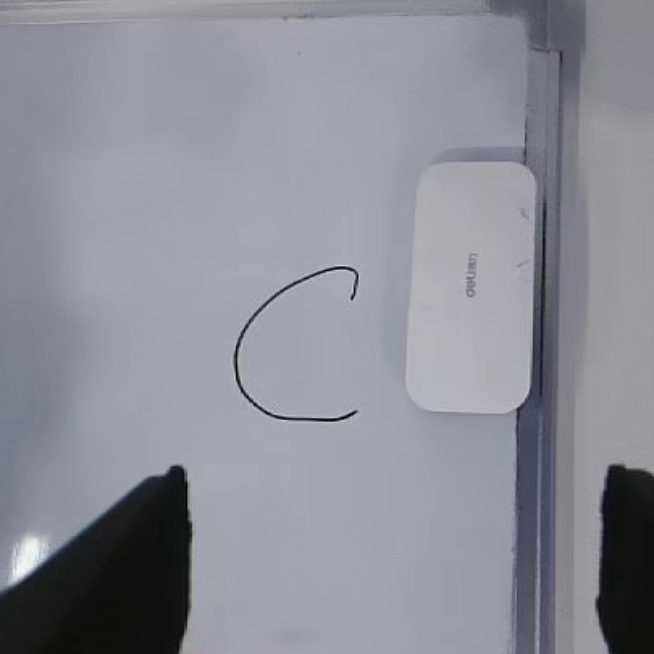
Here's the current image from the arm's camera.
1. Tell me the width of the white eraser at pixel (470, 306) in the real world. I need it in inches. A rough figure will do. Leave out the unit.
2
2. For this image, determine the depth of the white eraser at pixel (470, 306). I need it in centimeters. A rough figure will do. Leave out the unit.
39
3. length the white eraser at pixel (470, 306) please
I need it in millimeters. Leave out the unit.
129
